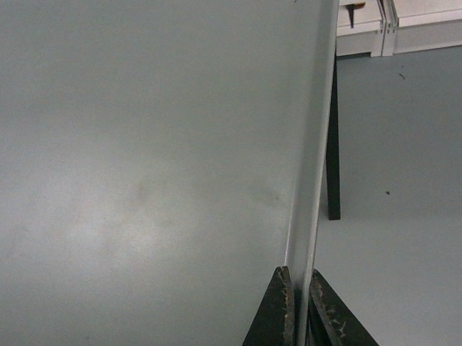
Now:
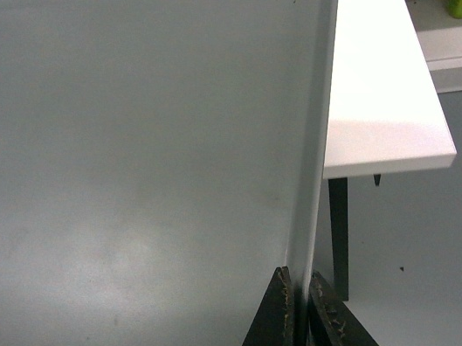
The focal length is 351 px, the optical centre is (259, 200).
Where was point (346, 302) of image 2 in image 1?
[338, 221]
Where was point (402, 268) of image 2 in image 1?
[388, 192]
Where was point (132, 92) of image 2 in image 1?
out of view
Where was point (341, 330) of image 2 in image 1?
on the gripper
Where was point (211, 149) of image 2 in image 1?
out of view
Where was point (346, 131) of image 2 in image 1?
out of view
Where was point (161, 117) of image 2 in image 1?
out of view
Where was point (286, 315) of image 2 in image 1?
on the gripper
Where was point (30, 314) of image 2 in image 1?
out of view
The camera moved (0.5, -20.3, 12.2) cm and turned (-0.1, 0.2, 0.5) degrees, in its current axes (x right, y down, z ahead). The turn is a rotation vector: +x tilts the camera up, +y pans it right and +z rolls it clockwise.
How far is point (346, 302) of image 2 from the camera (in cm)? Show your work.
Match in image 1: (338, 221)
Lens distortion: small
With the camera's turn undone = (338, 221) rotated by (0.1, -0.2, -0.5) degrees = (337, 220)
Shift in y = 220 - 302 = -82 px
Pixels from centre = 220 - 200 = 20 px
Depth = (focal length · move down - pixels from centre · move ahead) / shift = (351 · (-20.3) - 20 · 12.2) / (-82) = (-7125.3 - 244) / (-82) = -7369.3 / (-82) = 89.9 cm
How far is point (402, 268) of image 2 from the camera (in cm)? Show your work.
Match in image 1: (388, 192)
Lens distortion: small
With the camera's turn undone = (388, 192) rotated by (0.1, -0.2, -0.5) degrees = (387, 190)
Shift in y = 190 - 268 = -78 px
Pixels from centre = 190 - 200 = -10 px
Depth = (focal length · move down - pixels from centre · move ahead) / shift = (351 · (-20.3) - (-10) · 12.2) / (-78) = (-7125.3 - (-122)) / (-78) = -7003.3 / (-78) = 89.8 cm
